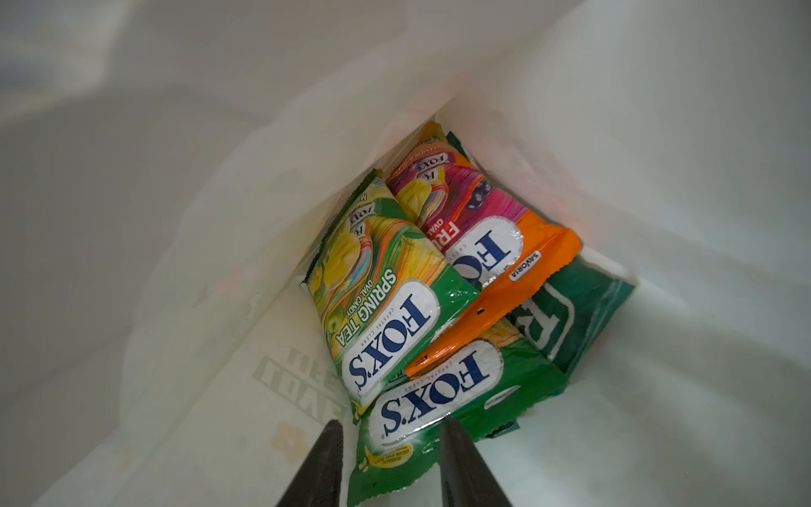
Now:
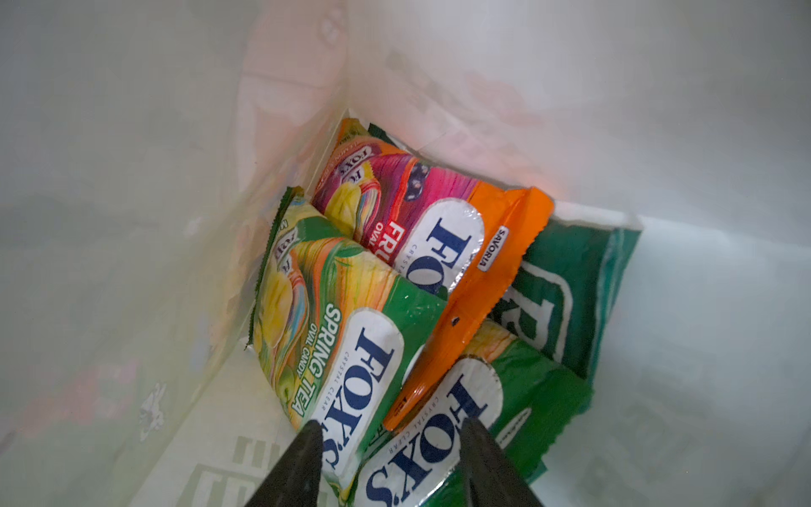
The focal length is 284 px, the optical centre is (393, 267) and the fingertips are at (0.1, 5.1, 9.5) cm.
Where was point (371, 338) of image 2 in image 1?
[415, 303]
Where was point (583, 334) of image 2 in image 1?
[574, 345]
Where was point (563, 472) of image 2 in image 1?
[531, 432]
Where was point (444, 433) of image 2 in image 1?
[450, 387]
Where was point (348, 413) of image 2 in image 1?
[381, 353]
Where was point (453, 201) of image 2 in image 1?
[504, 220]
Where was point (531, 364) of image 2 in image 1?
[529, 357]
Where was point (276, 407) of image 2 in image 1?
[320, 335]
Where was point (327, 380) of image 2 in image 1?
[370, 325]
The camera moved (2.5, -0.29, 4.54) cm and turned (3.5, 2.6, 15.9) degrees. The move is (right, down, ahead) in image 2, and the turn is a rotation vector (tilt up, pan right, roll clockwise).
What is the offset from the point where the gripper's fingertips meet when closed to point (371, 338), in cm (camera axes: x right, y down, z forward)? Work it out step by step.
In image 1: (415, 303)
Lens distortion: small
Corrected for the turn = (415, 303) rotated by (-3.5, -2.6, -15.9) degrees = (414, 315)
Parallax in x = 414 - 371 = 43 px
Pixels from centre = 414 - 393 = 21 px
Depth = (focal length · move right - pixels from centre · move ahead) / parallax = (284 · 2.5 - 21 · 4.54) / 43 = (710 - 95.34) / 43 = 614.66 / 43 = 14.3 cm
Right of the camera ≈ -1.1 cm
Down from the camera ≈ 3.3 cm
From the fingertips = (right, down, depth) - fingertips = (-1.1, 3.3, 14.3) - (0.1, 5.1, 9.5) = (-1.2, -1.8, 4.8) cm
Would the fingertips close on that exact spot? no
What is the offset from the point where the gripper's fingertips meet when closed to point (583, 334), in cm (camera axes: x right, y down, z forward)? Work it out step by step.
In image 1: (574, 345)
Lens distortion: small, but non-square pixels can throw off triangulation
Depth ≈ 11.3 cm
Right of the camera ≈ 7.6 cm
Down from the camera ≈ 2.5 cm
From the fingertips = (right, down, depth) - fingertips = (7.6, 2.5, 11.3) - (0.1, 5.1, 9.5) = (7.5, -2.6, 1.8) cm
Would the fingertips close on that exact spot? no
